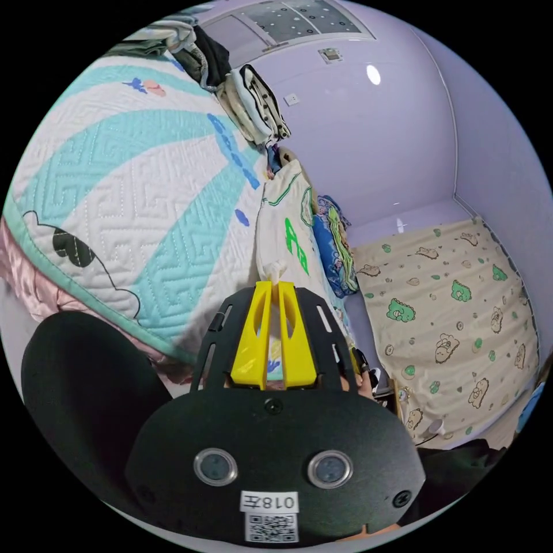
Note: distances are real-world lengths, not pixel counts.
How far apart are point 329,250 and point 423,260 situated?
45.76 inches

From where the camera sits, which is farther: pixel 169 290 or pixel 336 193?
pixel 336 193

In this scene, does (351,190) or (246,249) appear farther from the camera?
(351,190)

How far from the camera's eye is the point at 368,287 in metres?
1.574

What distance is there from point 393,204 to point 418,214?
447 mm

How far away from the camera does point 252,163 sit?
51.1 centimetres

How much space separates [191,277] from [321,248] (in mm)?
1416

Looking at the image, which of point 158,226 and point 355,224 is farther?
point 355,224

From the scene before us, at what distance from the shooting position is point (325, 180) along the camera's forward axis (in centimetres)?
176.2

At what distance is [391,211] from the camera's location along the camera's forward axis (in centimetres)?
201.0

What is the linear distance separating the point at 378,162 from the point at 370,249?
1.157m

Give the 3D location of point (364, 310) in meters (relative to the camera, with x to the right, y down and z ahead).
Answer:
(0.877, 0.297, 1.533)

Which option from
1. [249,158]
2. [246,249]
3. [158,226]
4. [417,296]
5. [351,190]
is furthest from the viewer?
[351,190]

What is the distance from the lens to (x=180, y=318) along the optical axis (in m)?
0.162

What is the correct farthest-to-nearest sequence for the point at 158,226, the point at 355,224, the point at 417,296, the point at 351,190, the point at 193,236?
the point at 355,224 > the point at 351,190 > the point at 417,296 > the point at 193,236 > the point at 158,226

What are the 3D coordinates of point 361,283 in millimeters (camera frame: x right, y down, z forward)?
(897, 18, 1648)

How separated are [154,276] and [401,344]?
67.08 inches

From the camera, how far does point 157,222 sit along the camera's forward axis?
13.7 cm

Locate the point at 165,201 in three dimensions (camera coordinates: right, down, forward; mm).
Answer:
(-133, -93, 146)

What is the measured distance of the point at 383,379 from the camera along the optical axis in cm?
112.3

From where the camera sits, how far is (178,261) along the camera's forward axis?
0.161 metres

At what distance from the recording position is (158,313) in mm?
141

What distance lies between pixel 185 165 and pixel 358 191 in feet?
7.559
